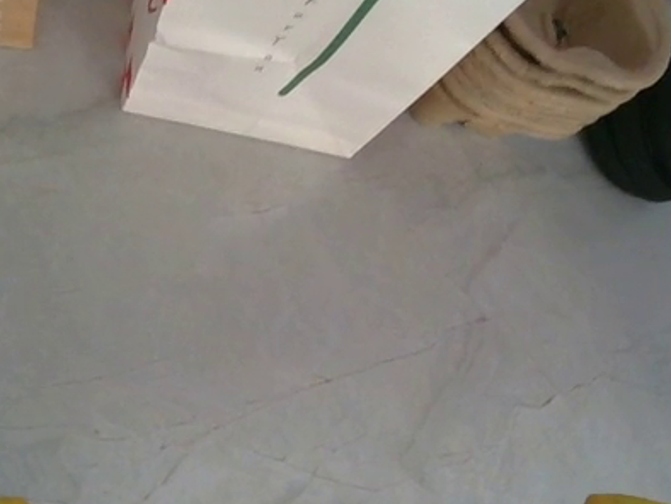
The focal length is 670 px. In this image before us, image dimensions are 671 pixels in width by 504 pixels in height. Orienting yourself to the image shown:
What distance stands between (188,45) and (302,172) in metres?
0.090

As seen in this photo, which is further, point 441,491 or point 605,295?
point 605,295

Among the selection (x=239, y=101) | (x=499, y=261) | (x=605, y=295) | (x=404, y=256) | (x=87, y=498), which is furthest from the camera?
(x=605, y=295)

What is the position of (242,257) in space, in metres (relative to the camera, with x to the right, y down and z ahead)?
(-0.040, 0.003, 0.289)

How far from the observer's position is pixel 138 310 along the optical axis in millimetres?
260

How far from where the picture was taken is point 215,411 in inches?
10.28

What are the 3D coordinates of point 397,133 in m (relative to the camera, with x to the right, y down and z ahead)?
(0.032, -0.061, 0.354)

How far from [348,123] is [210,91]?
0.209ft

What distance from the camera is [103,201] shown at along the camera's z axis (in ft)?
0.876

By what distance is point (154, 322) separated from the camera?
0.261 meters

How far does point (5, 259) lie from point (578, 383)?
284 mm

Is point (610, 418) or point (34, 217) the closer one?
point (34, 217)

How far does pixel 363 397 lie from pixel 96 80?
17.9cm

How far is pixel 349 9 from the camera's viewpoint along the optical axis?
0.754 feet

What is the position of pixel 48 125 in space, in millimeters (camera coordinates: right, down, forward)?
(-116, -51, 266)

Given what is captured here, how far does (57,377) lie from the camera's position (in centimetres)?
23.7

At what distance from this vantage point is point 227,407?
0.866ft

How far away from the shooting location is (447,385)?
31.8 cm

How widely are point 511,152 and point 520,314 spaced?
0.097 meters

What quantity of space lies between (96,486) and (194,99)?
0.157 metres

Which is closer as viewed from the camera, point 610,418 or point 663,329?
point 610,418

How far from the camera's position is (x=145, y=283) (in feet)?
0.868

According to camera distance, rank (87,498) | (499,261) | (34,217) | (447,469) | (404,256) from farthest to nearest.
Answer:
(499,261) > (404,256) > (447,469) > (34,217) > (87,498)
